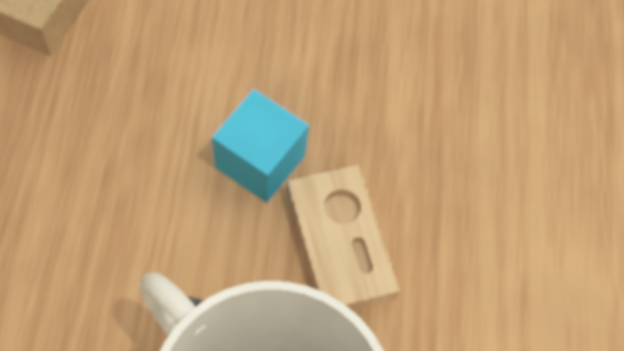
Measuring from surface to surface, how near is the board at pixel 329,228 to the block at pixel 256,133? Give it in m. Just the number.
0.004
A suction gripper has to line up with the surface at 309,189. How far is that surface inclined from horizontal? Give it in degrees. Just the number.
0
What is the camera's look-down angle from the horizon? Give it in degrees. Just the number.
64
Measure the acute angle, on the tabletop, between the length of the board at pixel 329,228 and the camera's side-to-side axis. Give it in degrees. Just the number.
75
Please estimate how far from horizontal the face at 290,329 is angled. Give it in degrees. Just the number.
90
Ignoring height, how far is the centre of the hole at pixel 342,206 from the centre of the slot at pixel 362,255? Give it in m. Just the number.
0.028
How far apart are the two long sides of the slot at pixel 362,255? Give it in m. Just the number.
0.007
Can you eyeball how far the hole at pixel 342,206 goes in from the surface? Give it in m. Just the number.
0.008
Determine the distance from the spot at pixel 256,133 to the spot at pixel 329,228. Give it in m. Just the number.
0.061
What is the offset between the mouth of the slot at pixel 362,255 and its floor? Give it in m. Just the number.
0.006
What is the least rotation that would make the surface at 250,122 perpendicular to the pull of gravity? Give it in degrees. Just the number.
0
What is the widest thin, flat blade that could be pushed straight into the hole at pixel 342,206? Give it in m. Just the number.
0.019
